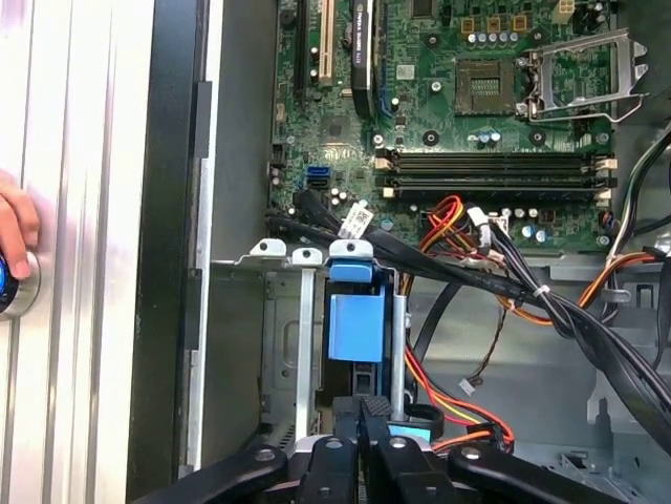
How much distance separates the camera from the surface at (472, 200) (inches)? Its depth is about 11.4 in.
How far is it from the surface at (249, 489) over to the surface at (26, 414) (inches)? Approximately 14.6 in.
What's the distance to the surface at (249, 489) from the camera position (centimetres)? Close to 9.5 cm.
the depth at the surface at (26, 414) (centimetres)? 35.8 cm or so.
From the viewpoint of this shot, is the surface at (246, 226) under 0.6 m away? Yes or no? yes
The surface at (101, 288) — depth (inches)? I'd estimate 14.0 in.
